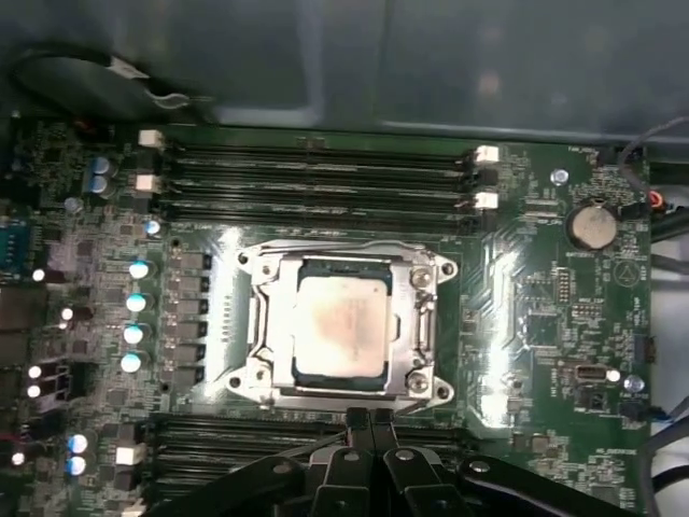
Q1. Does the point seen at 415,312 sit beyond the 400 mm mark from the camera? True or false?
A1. false

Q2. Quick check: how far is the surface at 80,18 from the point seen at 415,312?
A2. approx. 162 mm

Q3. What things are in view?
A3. A green circuit board with a processor in a metal socket, memory slots, a coin battery, some cables and a black gripper.

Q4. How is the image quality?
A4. The image is somewhat soft, with bright glare on parts of the board.

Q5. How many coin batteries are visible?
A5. One

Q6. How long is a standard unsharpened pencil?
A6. A standard unsharpened pencil is about 19 centimetres long.

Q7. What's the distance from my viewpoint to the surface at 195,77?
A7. approx. 168 mm

